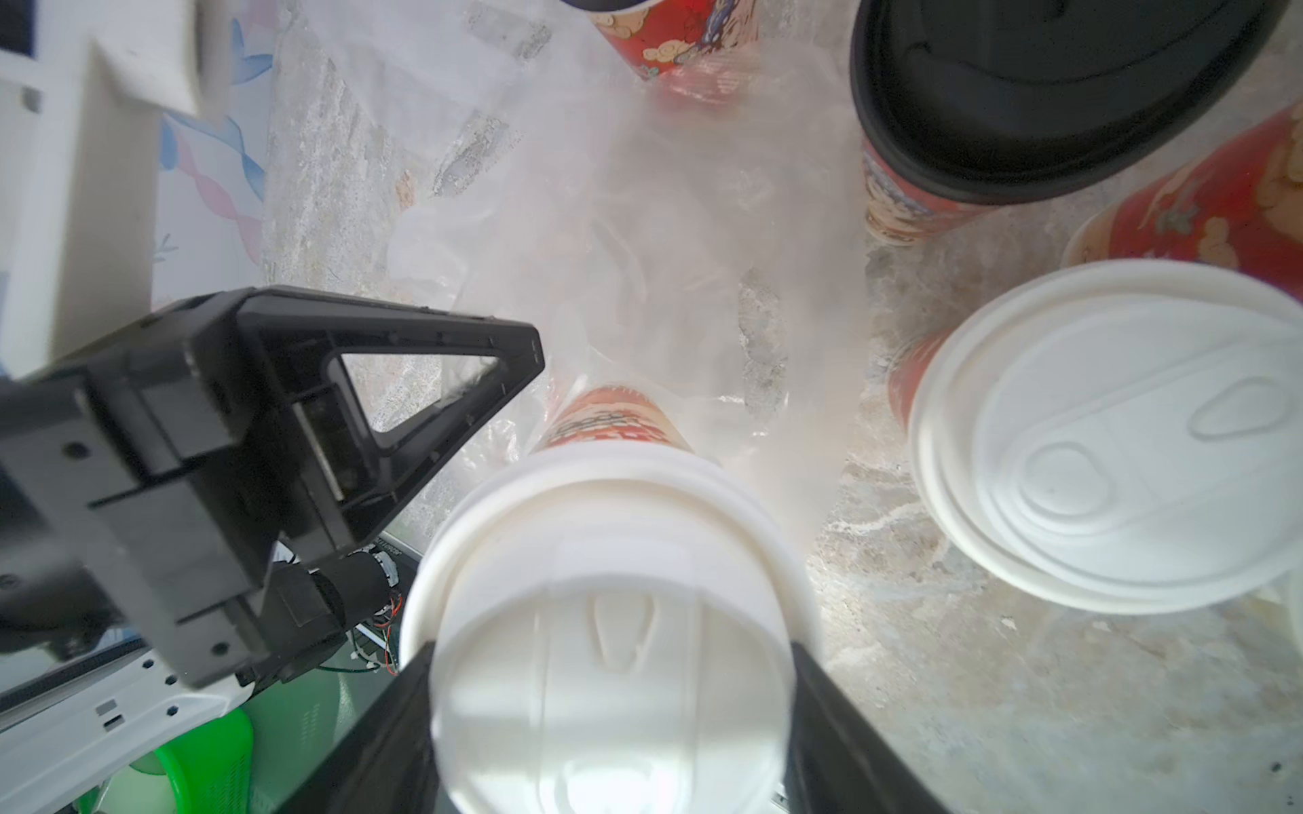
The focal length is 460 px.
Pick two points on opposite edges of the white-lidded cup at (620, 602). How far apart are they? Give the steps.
True span ≈ 8.1 cm
Endpoints: (406, 602), (815, 602)
Apparent span = 815 - 406 = 409 px
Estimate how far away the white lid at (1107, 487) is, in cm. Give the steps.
True span ≈ 8.8 cm
Endpoints: (1107, 262), (1107, 609)
Apparent span = 609 - 262 = 347 px
Distance from the camera = focal length × true span / apparent span = 460 × 8.8 / 347 = 11.7 cm
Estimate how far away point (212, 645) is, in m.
0.096
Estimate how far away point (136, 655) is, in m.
0.313
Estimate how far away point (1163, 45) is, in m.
0.104
